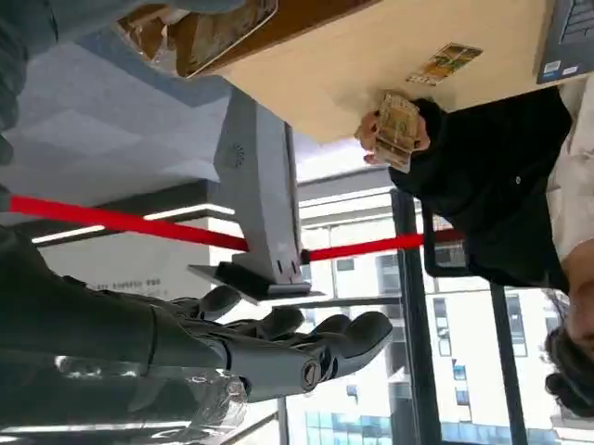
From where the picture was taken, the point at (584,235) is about 81.7 cm away.
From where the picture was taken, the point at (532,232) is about 84.9 cm away.
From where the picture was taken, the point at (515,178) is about 83.1 cm away.
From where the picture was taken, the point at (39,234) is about 453.5 cm away.
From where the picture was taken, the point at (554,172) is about 83.3 cm away.
